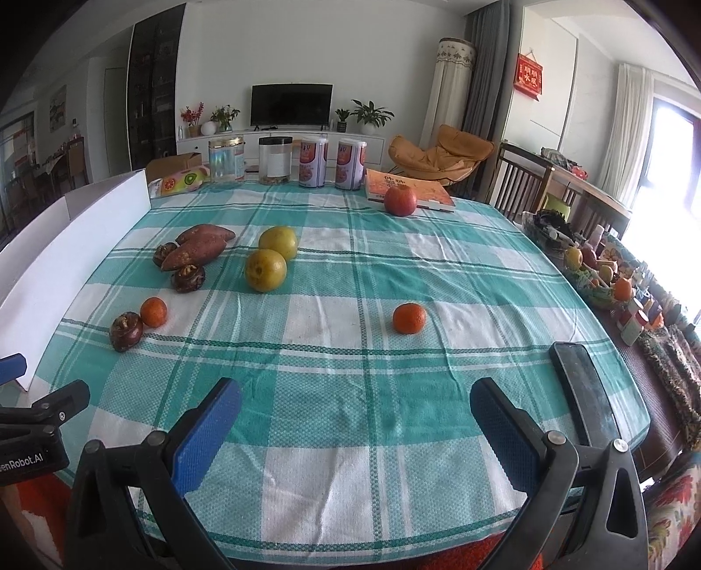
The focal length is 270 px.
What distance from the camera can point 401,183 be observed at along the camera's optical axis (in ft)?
2.006

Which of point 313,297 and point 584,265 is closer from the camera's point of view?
point 313,297

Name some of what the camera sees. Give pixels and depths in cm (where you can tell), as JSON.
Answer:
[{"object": "orange book", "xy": [431, 192], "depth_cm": 59.3}, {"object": "cluttered side table", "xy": [614, 280]}, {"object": "black phone", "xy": [582, 386]}]

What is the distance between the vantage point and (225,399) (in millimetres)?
93

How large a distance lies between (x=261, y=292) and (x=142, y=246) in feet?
0.899

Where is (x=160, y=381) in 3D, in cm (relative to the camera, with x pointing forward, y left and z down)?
(19.0, 17.6, 7.2)

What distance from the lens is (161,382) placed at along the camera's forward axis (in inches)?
7.46

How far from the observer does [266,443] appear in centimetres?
17.4

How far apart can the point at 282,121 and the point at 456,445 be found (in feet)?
10.230

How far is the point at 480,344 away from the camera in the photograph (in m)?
0.276

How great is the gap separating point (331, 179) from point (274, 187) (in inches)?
6.53

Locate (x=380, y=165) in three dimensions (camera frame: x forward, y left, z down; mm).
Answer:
(2634, -273, -1470)

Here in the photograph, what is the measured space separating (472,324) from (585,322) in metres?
0.256

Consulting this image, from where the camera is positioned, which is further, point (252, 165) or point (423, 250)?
point (252, 165)

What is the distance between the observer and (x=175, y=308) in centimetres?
26.0

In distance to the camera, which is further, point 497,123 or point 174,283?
point 497,123

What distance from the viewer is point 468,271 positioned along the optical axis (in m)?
0.390

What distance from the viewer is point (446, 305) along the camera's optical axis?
0.320 meters
